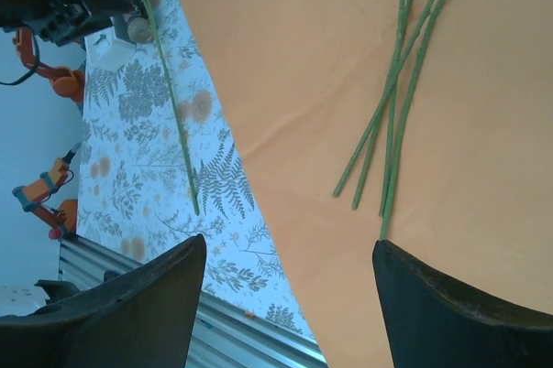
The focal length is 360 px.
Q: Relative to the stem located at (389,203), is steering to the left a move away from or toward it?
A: away from
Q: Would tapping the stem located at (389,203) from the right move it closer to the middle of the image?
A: yes
